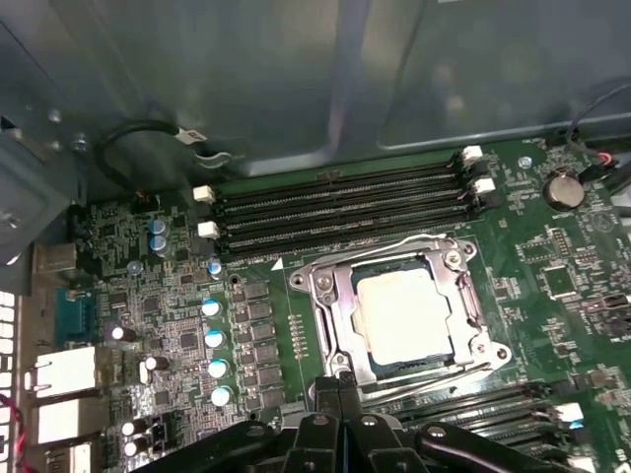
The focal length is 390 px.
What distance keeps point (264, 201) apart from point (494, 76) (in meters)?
0.13

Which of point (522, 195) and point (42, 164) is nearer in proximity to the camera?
point (42, 164)

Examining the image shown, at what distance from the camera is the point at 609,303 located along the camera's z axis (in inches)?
7.64

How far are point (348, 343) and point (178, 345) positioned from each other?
0.271ft

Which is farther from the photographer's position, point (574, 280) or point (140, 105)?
point (574, 280)

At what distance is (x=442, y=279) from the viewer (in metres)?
0.20

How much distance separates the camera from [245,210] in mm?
211

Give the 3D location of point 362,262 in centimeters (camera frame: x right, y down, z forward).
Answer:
(2.5, 1.1, 20.2)

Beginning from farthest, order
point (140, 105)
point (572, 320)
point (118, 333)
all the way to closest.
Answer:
point (572, 320) > point (118, 333) > point (140, 105)

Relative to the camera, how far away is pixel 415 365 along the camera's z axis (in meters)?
0.19

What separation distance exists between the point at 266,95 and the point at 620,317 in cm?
21.1

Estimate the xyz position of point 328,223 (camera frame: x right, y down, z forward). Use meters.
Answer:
(0.008, -0.009, 0.212)

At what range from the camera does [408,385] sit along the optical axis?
187 mm

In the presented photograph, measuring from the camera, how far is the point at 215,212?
19.9cm

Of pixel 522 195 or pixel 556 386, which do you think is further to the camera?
pixel 522 195

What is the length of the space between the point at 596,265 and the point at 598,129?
0.314 ft

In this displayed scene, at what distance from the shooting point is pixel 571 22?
0.16m

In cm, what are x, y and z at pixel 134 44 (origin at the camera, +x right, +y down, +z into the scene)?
(-6.0, -6.6, 13.1)

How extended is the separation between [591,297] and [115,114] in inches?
9.78

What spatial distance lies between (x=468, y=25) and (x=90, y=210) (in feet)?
0.66

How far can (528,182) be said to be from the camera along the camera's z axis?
9.01 inches

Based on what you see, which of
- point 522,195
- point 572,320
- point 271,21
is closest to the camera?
point 271,21

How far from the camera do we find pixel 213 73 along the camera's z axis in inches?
5.91
